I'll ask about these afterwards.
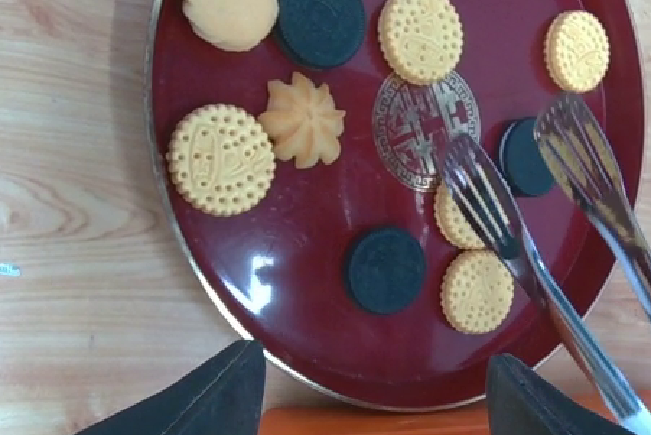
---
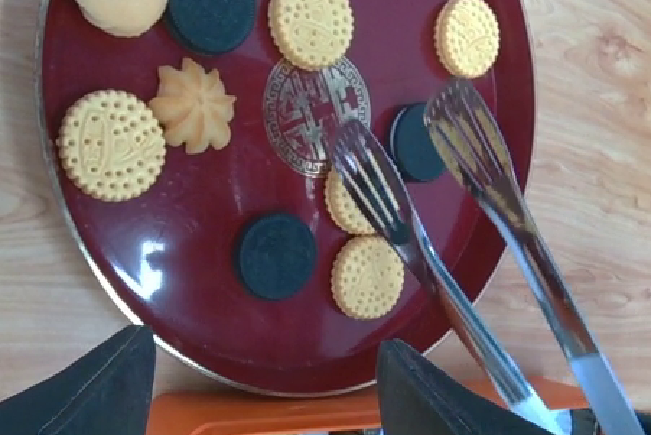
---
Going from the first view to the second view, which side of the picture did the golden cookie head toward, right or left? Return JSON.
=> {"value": "left"}
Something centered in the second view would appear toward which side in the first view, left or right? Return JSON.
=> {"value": "right"}
